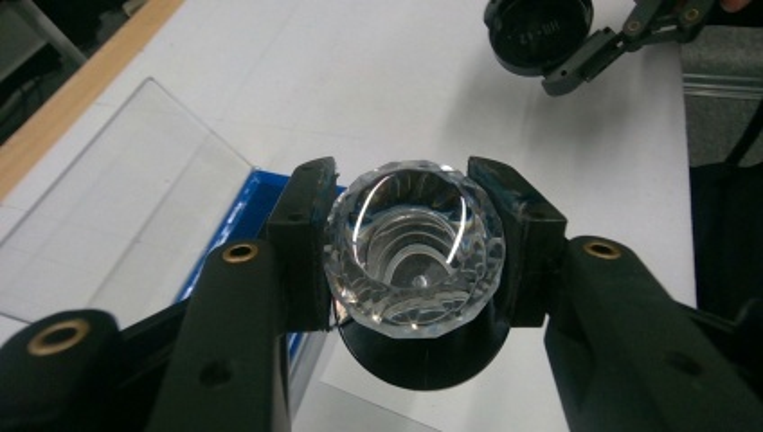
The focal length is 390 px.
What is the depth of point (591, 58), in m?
0.208
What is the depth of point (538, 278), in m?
0.087
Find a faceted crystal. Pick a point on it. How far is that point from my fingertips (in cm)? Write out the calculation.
Where the fingertips would meet: at (399, 199), depth ~ 10.8 cm
Faceted crystal: at (414, 249), depth ~ 9.9 cm
Ahead = object depth - fingertip depth = 9.9 - 10.8 = -0.9 cm
Right of the fingertips ~ 0.4 cm
Down from the fingertips ~ 1.3 cm
Total distance = sqrt(ahead**2 + right**2 + down**2) = sqrt((-0.9)**2 + 0.4**2 + 1.3**2) = 1.6 cm
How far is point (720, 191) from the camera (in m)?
0.300
